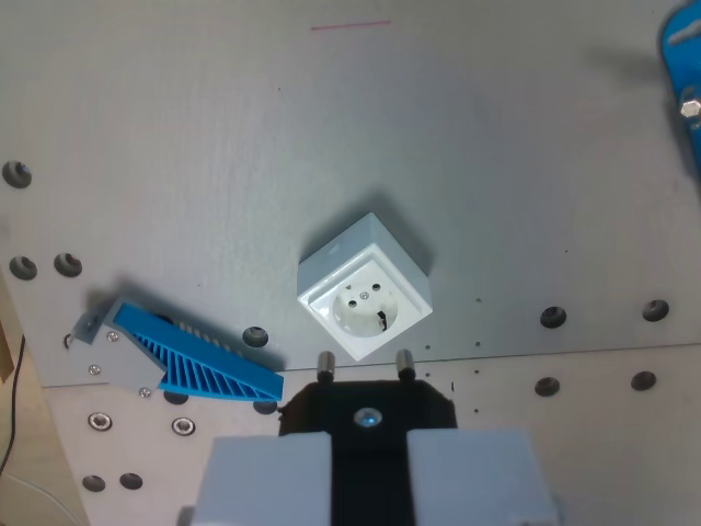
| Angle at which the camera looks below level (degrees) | 62 |
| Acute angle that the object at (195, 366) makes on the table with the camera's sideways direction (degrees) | 29 |
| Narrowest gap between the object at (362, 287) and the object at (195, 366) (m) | 0.068 |
